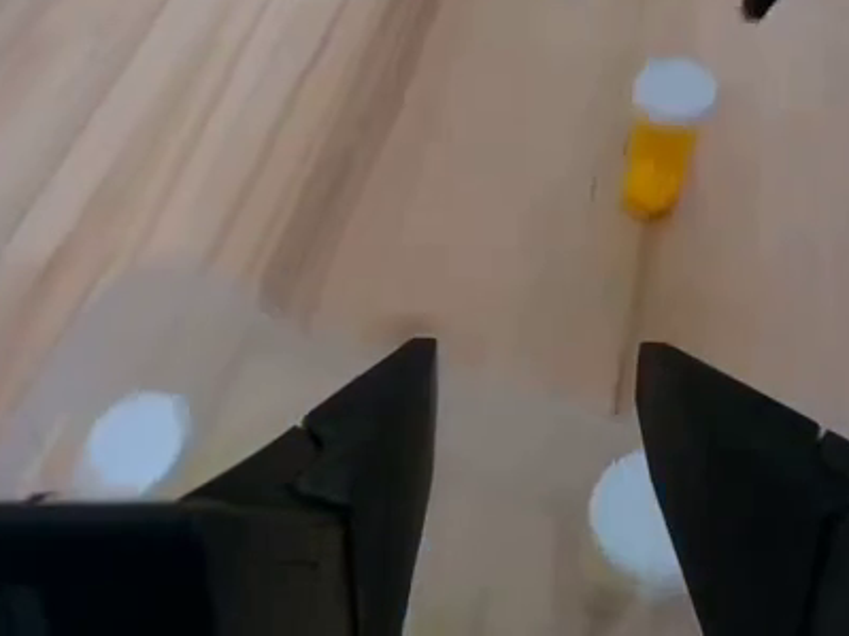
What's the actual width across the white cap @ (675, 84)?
My estimate is 26 millimeters.

